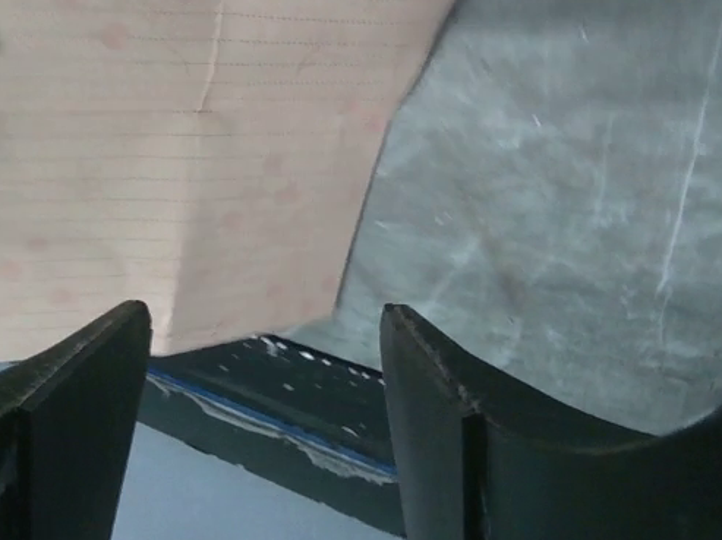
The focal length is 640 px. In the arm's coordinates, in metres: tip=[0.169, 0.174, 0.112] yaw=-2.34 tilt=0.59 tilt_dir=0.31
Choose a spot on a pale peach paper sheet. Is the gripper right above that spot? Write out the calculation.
Pale peach paper sheet: at (207, 18)
Spot straight below the gripper: (424, 143)
Error right in the picture ≈ -0.046 m
Error up in the picture ≈ 0.050 m
Picture right, in the arm's axes = (cos(yaw), sin(yaw)) = (cos(-2.34), sin(-2.34)) = (-0.696, -0.718)
Picture up, in the arm's axes = (-sin(yaw), cos(yaw)) = (0.718, -0.696)
Move = error right · picture right + error up · picture up = -0.046 · (-0.696, -0.718) + 0.050 · (0.718, -0.696) = (0.068, -0.002) m
Target = tip + move = (0.169, 0.174) + (0.068, -0.002) = (0.237, 0.172) m
Distance to move = √(0.068² + (-0.002)²) = 0.068 m
Lined up (within 0.02 m)? 0.068 ≥ 0.02, so no
